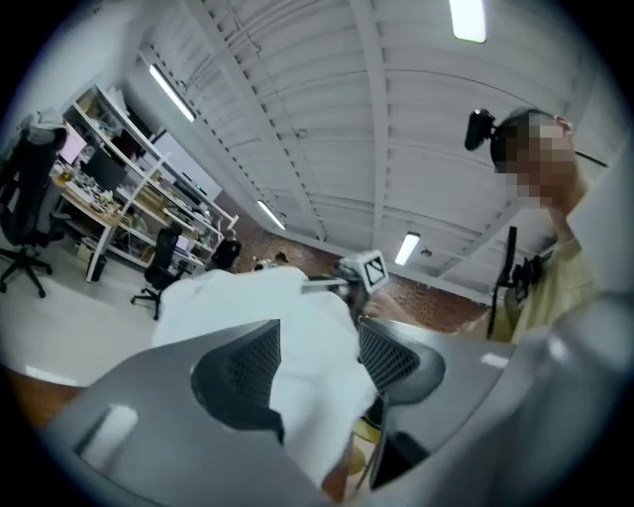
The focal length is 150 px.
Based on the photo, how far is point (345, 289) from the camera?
0.307m

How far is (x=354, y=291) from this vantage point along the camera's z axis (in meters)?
0.308

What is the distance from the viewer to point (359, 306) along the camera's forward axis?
0.299 metres

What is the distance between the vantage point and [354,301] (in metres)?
0.303

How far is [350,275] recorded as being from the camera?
1.012ft
